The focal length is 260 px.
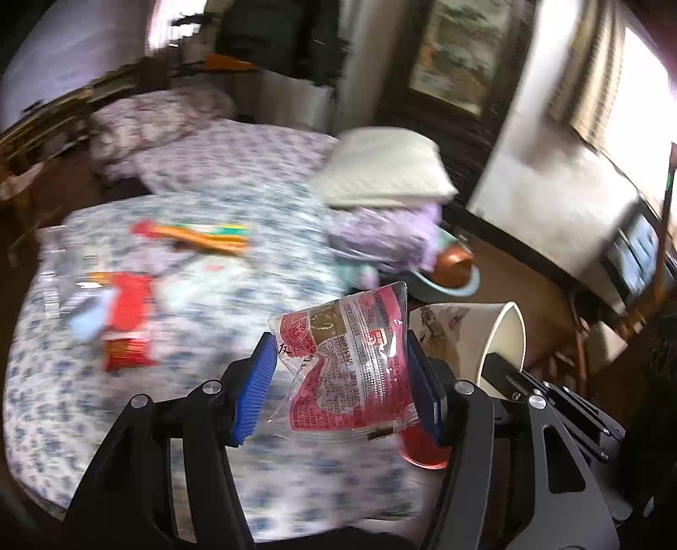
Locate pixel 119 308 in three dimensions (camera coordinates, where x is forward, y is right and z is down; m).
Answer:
(0.187, -0.216, 0.036)

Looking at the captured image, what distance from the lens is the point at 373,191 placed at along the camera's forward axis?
564mm

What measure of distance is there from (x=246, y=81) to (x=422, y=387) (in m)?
2.01

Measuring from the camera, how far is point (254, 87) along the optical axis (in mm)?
1425

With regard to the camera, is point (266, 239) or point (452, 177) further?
point (452, 177)

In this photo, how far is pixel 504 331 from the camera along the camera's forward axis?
135 mm

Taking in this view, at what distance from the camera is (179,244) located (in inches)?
10.25

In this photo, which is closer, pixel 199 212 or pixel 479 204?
pixel 199 212

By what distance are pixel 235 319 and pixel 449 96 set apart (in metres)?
1.21

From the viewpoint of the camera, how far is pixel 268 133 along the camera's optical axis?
113.3 cm

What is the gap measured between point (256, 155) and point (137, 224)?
2.649ft

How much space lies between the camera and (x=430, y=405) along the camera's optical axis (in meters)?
0.07

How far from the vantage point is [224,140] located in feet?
3.58

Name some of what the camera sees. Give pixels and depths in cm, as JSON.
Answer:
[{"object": "floral-sheeted bed", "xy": [254, 220], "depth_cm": 36.3}]

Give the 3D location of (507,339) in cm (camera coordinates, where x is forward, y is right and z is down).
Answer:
(13.5, 10.6, 4.3)

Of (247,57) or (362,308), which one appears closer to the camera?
(362,308)

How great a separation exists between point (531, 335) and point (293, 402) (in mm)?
1319

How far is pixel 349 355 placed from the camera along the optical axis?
107mm
